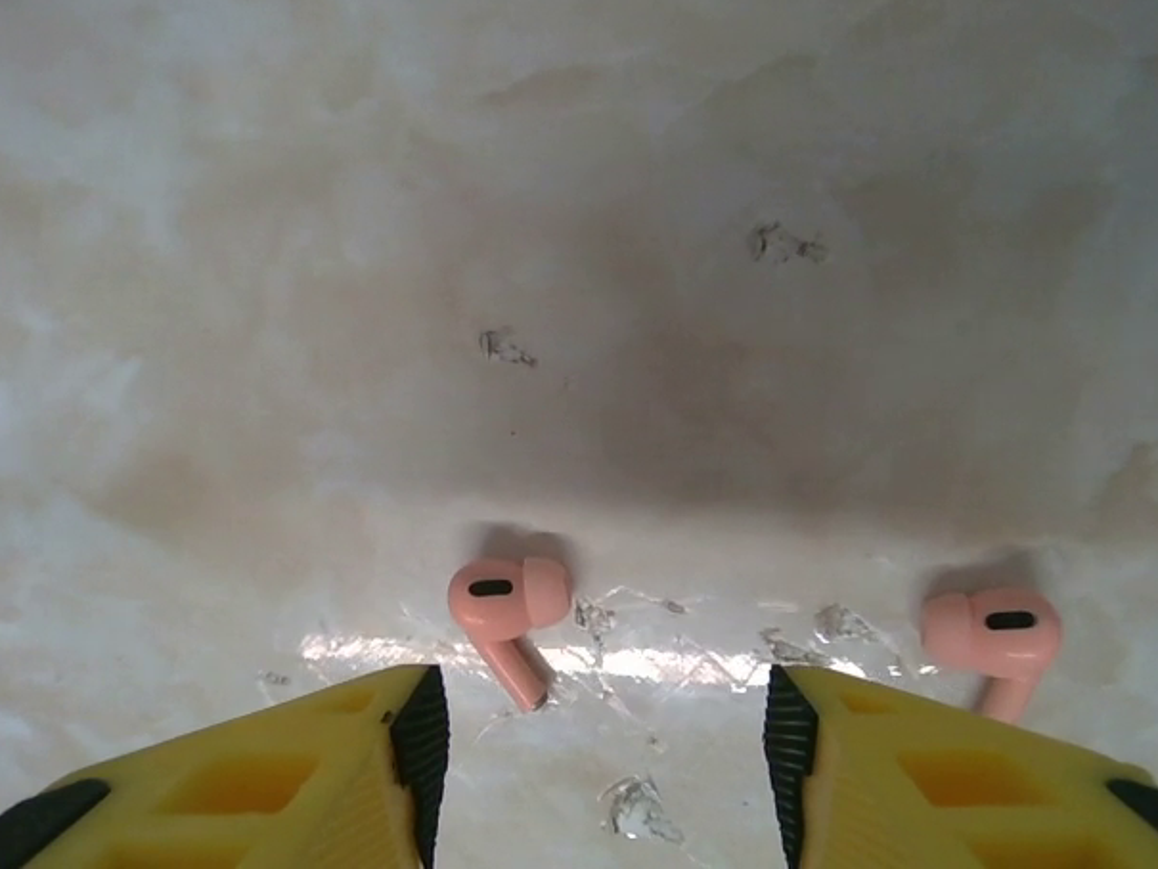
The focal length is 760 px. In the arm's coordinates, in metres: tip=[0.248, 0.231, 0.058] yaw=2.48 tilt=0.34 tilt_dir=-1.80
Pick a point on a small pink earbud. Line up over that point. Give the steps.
Small pink earbud: at (1000, 634)
Spot straight below the gripper: (644, 566)
Offset right in the picture ~ 0.061 m
Offset up in the picture ~ -0.005 m
Picture right, in the arm's axes = (cos(yaw), sin(yaw)) = (cos(2.48), sin(2.48)) = (-0.789, 0.614)
Picture up, in the arm's axes = (-sin(yaw), cos(yaw)) = (-0.614, -0.789)
Move = offset right * picture right + offset up * picture up = 0.061 * (-0.789, 0.614) + (-0.005) * (-0.614, -0.789) = (-0.045, 0.041) m
New position = tip + move = (0.248, 0.231) + (-0.045, 0.041) = (0.203, 0.272) m
Distance to move = sqrt((-0.045)**2 + 0.041**2) = 0.061 m
Lined up before moving (within 0.02 m)? 0.061 >= 0.02, so no
